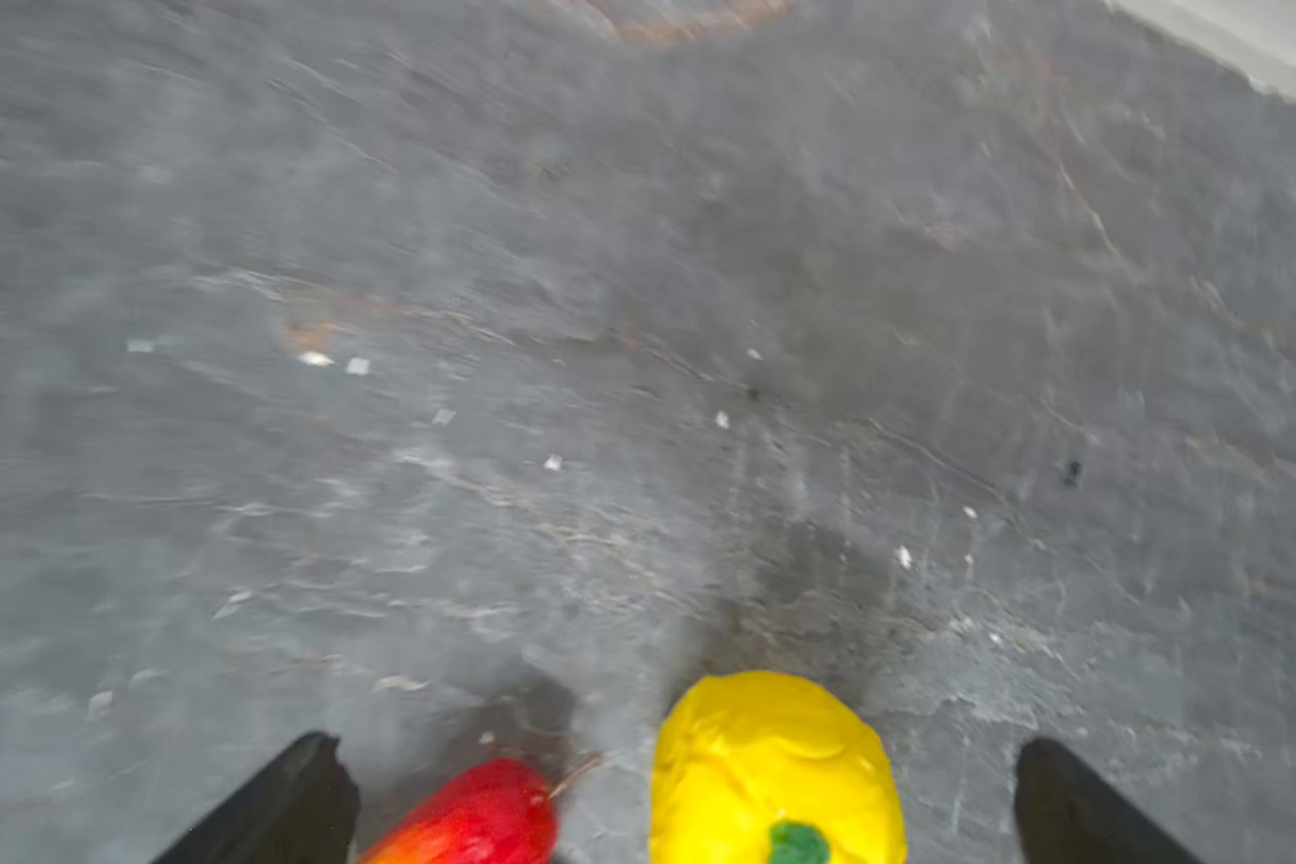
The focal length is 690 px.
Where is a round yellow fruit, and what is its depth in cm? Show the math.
Pixel: (775, 806)
Edges: (651, 829), (903, 829)
Size in the image = 903 − 651 = 252 px
Actual size ≈ 6.0 cm
Depth = focal length × actual size / size in the image = 690 × 6.0 / 252 = 16.4 cm
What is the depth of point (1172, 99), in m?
0.269
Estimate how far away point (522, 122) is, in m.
0.250
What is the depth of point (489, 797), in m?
0.182
